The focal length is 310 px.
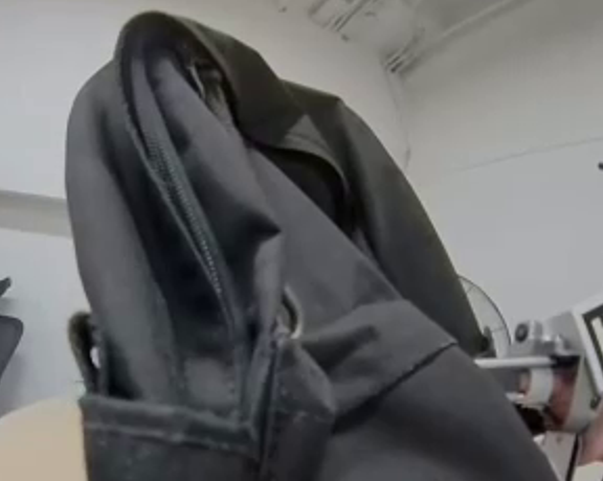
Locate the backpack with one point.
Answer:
(256,233)

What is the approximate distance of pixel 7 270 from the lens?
113.2cm

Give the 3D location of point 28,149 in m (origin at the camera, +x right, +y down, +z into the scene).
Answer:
(-1.179, -0.508, 1.161)

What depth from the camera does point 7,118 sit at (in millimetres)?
1127

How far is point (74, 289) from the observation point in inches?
50.67

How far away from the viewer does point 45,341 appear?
116.6 cm

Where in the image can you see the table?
(17,475)

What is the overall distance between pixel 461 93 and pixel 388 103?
509mm

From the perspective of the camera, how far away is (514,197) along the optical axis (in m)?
1.553

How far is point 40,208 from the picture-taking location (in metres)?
1.264

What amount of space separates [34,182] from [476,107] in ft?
7.628

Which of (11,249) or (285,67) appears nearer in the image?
(11,249)

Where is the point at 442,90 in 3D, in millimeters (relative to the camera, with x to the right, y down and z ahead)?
(919, -1002, 2088)

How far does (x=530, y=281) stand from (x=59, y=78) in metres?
2.367

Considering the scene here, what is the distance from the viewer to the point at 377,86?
2.281 m

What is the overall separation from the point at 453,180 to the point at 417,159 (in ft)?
1.096

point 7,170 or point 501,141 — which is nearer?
point 7,170

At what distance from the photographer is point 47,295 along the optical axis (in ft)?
3.981

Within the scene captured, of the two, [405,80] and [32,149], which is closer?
[32,149]
